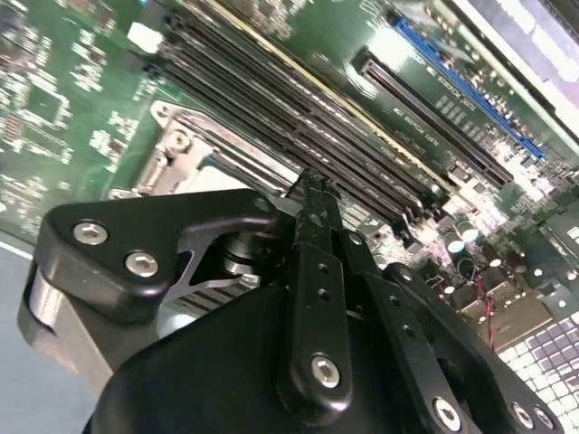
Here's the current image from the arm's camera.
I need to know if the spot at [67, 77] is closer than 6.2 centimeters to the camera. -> no
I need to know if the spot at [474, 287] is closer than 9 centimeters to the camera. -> no
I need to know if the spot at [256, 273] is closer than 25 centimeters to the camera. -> yes
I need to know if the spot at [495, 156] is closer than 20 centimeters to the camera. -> yes
